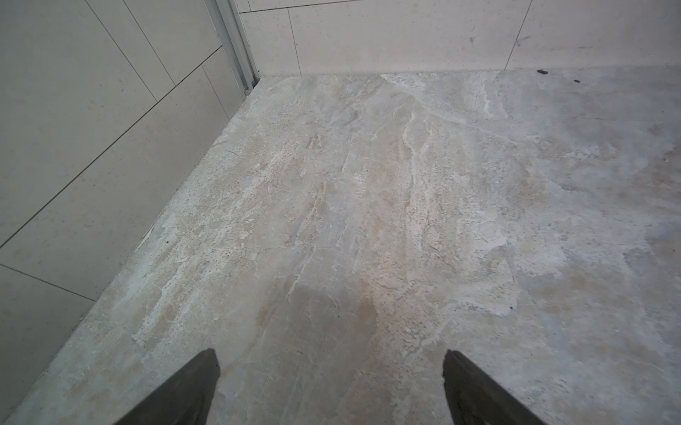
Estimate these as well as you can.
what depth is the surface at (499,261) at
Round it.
Approximately 17 centimeters.

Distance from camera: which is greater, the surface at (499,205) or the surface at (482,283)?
The surface at (499,205).

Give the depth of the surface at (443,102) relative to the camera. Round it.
Approximately 28 centimeters.

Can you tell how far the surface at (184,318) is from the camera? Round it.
Approximately 18 centimeters.

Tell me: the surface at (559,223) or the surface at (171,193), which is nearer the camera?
The surface at (559,223).

